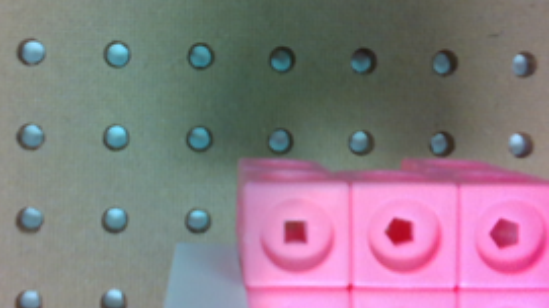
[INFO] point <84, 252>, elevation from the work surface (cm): 0
